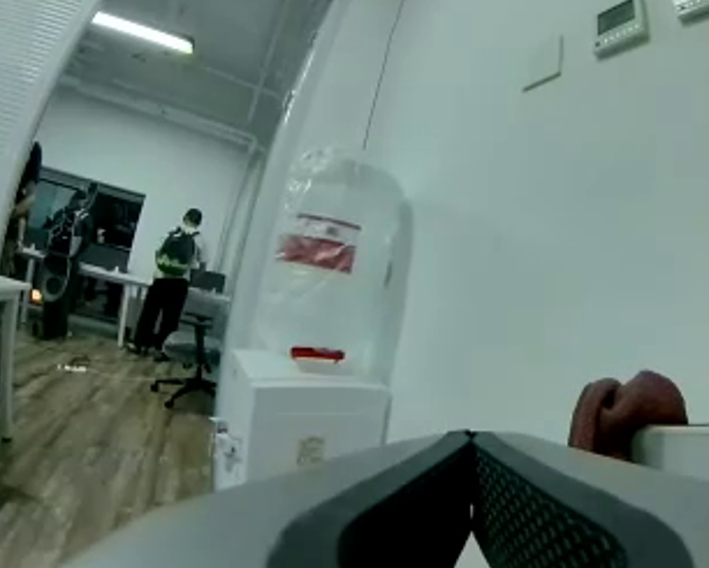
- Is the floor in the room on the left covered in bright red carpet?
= No, it looks like wood.
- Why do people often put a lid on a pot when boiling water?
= A lid traps heat and steam, so the water boils faster.
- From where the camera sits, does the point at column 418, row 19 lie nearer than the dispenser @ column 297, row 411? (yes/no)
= no
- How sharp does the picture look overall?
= Rather soft and slightly blurry.
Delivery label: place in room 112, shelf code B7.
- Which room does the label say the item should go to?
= Room 112.
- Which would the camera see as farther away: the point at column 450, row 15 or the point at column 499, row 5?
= point at column 450, row 15
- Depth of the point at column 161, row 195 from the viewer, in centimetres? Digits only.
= 435.0
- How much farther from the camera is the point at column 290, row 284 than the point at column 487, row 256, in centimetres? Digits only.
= 17.6
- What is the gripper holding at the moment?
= The gripper doesn't appear to be holding anything.
